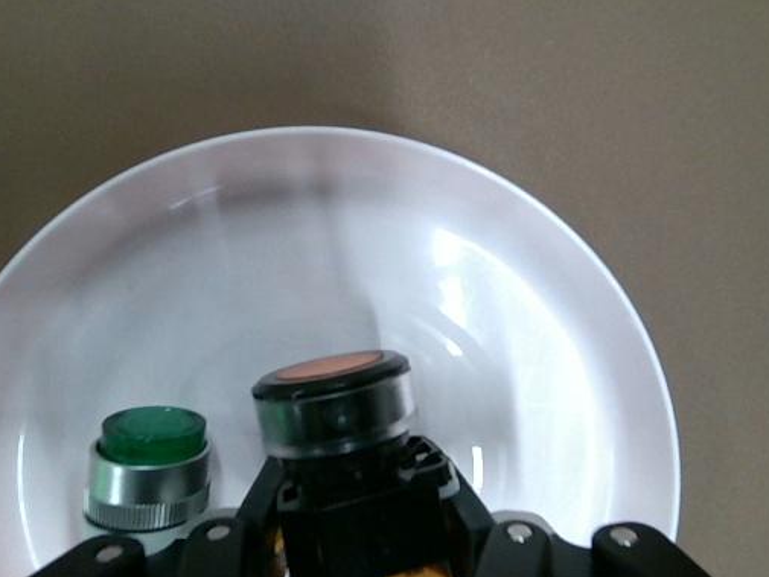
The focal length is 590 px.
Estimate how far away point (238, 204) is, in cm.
14.4
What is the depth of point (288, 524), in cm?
11.7
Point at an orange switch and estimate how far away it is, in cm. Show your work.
Pixel: (335, 410)
Edges: (258, 420), (411, 390)
Size in the image = sqrt((411 - 258)^2 + (420 - 390)^2) = 156 px
True size ≈ 3.2 cm
Depth = focal length * true size / size in the image = 590 * 3.2 / 156 = 12.1 cm
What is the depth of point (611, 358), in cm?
15.2
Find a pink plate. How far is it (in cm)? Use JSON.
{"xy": [521, 296], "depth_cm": 15.3}
